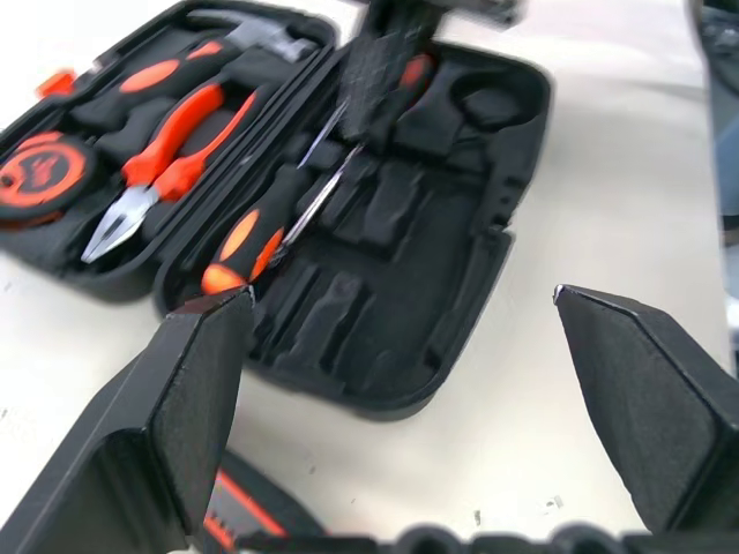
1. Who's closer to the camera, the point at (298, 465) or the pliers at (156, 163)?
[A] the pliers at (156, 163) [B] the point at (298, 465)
B
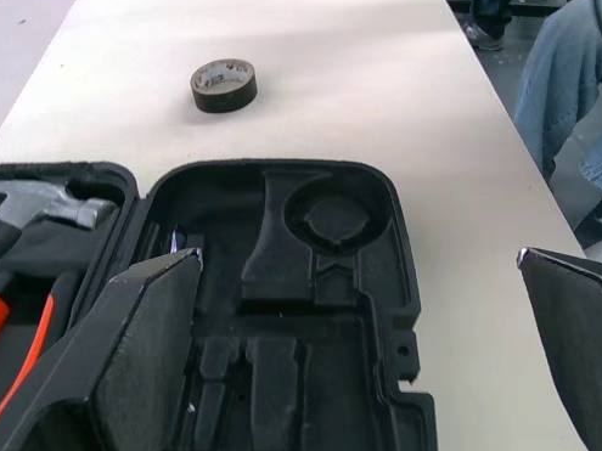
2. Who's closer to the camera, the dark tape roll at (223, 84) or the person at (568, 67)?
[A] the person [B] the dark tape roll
B
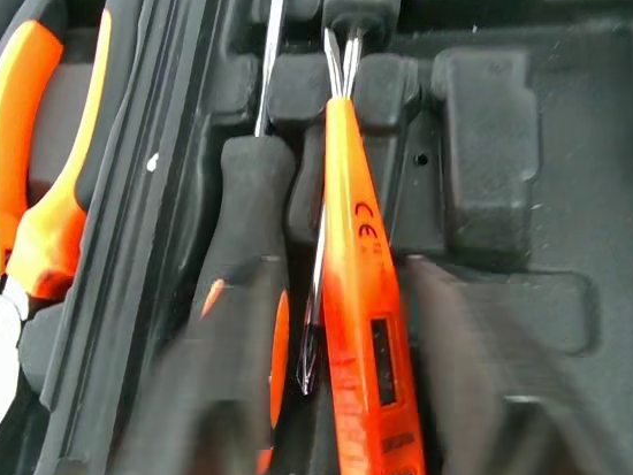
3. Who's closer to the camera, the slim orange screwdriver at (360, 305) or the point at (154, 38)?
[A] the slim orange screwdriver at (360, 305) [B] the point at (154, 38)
A
